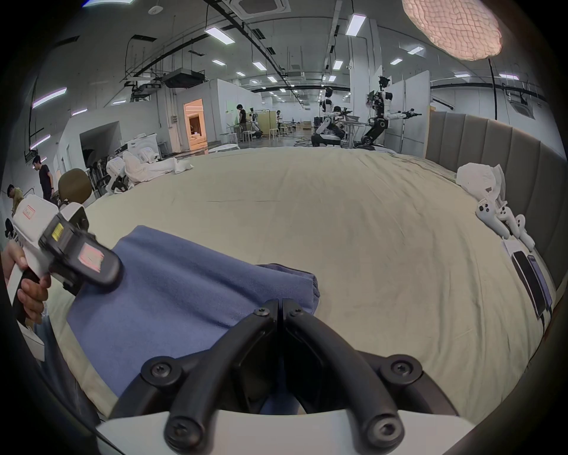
Query: Depth comparison between the spot at pixel x=149, y=178 and the spot at pixel x=305, y=270: which is farther?
Result: The spot at pixel x=149, y=178.
Query: What's the camera's distance to the spot at pixel x=190, y=213 in cm?
Result: 28.0 centimetres.
Query: Using depth, how far is the spot at pixel x=305, y=270 from the spot at pixel x=327, y=122 in cm?
Result: 416.8 centimetres.
Query: What's the depth of the spot at pixel x=406, y=229 in this frame in cm?
Result: 22.1 centimetres.
Query: What's the distance from my viewpoint to the spot at pixel x=395, y=192 in cm?
Result: 33.1 centimetres.
Query: What's the range from the camera to the spot at pixel x=327, y=122 in cm?
Result: 334.5 centimetres.
Query: How much distance separates the camera from the spot at pixel x=398, y=123 in cm?
Result: 249.6 centimetres.
Query: Kindly provide the distance between the spot at pixel x=406, y=229 and the spot at pixel x=149, y=178. (Unit: cm)
Result: 91.6 centimetres.
